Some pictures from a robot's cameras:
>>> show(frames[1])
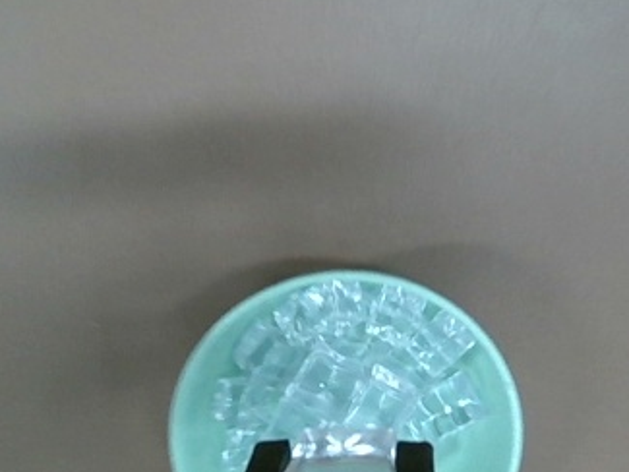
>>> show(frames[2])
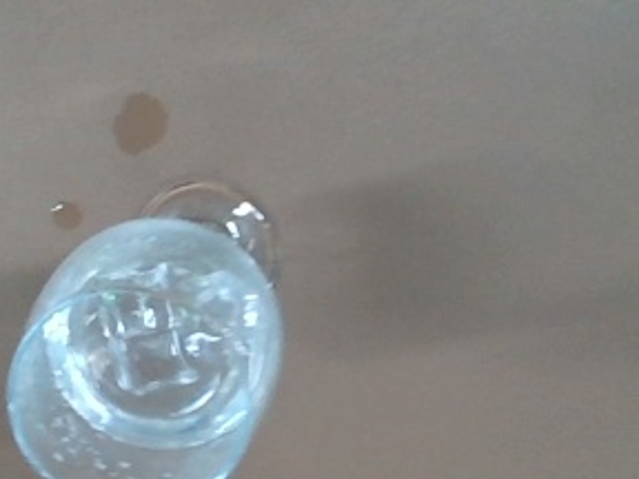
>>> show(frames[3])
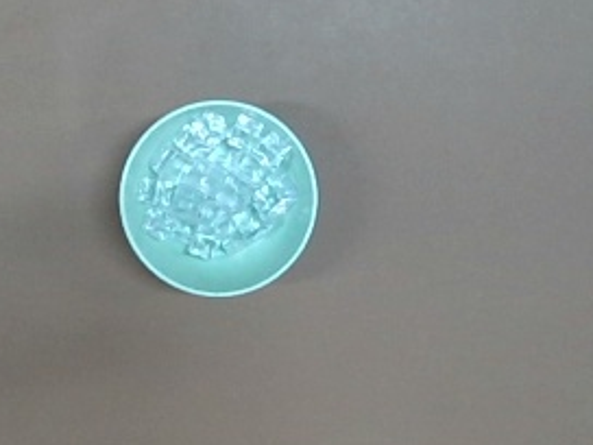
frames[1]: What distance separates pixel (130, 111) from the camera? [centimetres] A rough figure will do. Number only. 32
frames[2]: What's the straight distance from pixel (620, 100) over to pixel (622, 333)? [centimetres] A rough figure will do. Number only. 11
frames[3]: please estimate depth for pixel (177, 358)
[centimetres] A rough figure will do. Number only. 64
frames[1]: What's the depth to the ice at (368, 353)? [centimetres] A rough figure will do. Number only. 31
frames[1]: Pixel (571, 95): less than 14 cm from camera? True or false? false
